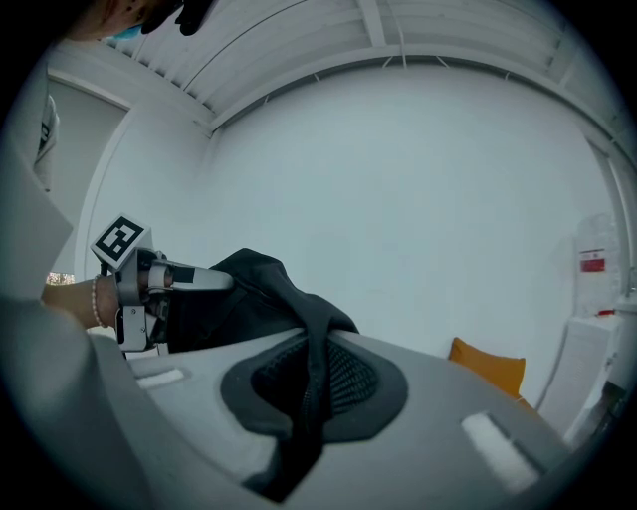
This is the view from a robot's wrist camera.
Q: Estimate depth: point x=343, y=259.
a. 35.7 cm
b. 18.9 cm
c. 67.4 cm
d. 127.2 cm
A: c. 67.4 cm
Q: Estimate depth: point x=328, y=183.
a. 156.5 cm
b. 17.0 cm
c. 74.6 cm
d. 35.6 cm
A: c. 74.6 cm
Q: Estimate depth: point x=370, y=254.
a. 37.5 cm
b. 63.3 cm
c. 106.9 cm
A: b. 63.3 cm
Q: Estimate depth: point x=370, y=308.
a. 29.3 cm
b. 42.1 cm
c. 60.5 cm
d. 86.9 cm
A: c. 60.5 cm
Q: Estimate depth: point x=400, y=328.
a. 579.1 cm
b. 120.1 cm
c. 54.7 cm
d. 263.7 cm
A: c. 54.7 cm
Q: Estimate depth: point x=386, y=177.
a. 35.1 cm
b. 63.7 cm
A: b. 63.7 cm
